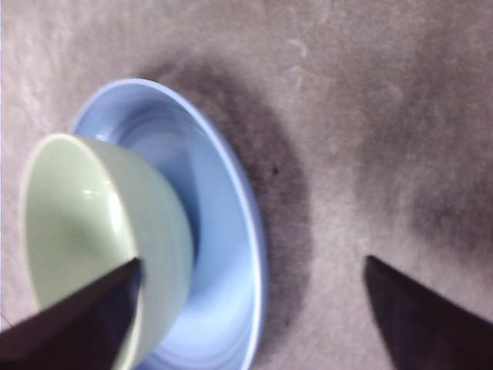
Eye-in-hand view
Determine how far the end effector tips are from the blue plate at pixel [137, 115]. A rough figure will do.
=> It measures 15 cm.
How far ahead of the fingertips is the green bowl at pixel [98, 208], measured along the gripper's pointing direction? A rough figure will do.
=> 12 cm or so.
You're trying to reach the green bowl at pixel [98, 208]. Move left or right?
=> Left, as far as I can tell.
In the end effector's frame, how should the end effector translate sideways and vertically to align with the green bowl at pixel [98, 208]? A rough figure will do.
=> Shift 11 cm left and 3 cm down.
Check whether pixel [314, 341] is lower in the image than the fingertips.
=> Yes.
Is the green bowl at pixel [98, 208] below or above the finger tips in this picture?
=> The green bowl at pixel [98, 208] appears above the finger tips in the picture.
